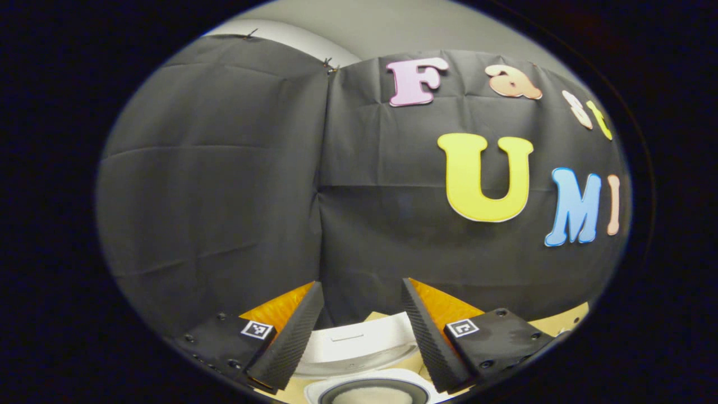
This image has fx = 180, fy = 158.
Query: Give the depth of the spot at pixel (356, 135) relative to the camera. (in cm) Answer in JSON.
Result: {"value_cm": 71.6}
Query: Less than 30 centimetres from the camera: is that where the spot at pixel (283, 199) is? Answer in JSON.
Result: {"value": false}
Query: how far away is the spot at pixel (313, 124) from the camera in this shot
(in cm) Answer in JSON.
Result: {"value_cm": 72.6}
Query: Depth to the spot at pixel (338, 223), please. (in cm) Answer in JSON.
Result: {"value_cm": 76.1}
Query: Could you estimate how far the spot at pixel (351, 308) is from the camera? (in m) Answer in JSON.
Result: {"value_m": 0.757}
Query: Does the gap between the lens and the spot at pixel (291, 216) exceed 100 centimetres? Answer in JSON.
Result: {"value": false}
